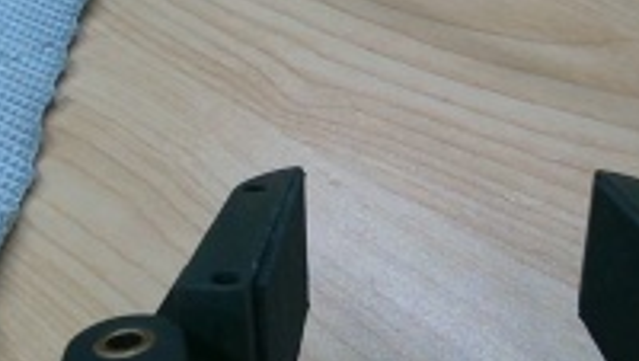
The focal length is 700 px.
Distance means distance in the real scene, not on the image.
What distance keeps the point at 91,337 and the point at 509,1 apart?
16.9 cm

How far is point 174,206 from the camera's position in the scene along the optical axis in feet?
0.554

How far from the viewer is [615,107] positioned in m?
0.174

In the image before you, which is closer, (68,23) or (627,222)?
(627,222)

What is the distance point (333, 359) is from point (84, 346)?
0.078 metres

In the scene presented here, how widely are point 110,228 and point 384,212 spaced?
6.4 cm

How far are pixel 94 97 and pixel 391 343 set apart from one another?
10.8 cm

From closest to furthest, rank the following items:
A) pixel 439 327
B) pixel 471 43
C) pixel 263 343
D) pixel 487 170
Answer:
pixel 263 343
pixel 439 327
pixel 487 170
pixel 471 43

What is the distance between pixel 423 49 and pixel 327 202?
5.8 cm

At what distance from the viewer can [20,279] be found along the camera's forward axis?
0.529ft

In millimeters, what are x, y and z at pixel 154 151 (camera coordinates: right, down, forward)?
(-41, -7, 181)

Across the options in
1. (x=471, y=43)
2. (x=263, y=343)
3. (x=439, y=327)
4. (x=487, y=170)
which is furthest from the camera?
(x=471, y=43)

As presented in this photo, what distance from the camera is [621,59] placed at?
18.5cm

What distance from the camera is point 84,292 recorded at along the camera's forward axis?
0.158 meters

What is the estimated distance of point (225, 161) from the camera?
6.93 inches

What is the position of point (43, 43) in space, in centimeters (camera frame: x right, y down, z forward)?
(-7.9, -3.9, 20.9)

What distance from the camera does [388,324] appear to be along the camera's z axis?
5.65 inches

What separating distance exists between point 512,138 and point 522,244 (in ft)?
0.103

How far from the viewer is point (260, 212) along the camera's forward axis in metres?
0.090

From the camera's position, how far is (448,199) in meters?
0.161

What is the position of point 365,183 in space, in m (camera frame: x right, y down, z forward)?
(0.011, 0.001, 0.167)

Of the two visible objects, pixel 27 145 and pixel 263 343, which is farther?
pixel 27 145

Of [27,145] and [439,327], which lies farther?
[27,145]
